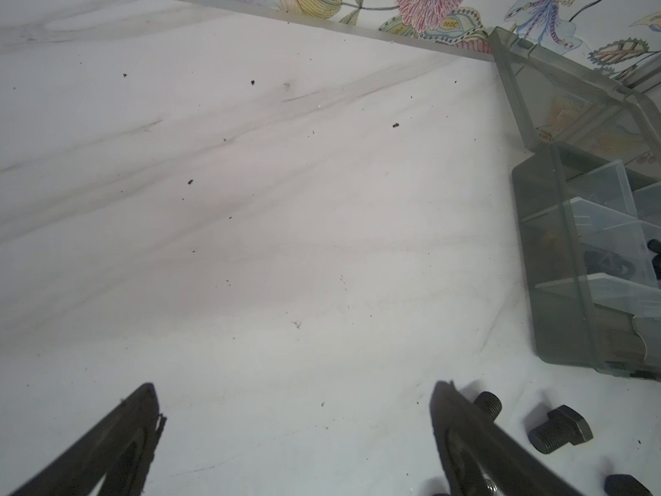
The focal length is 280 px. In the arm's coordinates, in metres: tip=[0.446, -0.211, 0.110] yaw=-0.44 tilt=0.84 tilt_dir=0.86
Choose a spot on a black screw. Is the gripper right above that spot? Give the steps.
Black screw: pixel (560, 430)
Going straight down, the gripper lands at: (255, 373)
Error right in the image: about 0.237 m
Error up in the image: about -0.043 m
Image right, in the arm's axes = (cos(yaw), sin(yaw)) = (cos(-0.44), sin(-0.44)) = (0.905, -0.426)
Image up, in the arm's axes = (-sin(yaw), cos(yaw)) = (0.426, 0.905)
Move = error right * image right + error up * image up = 0.237 * (0.905, -0.426) + (-0.043) * (0.426, 0.905) = (0.196, -0.140) m
Target = tip + move = (0.446, -0.211) + (0.196, -0.140) = (0.642, -0.351) m
Distance to move = sqrt(0.196^2 + (-0.140)^2) = 0.241 m
Lined up (within 0.02 m)? 0.241 >= 0.02, so no
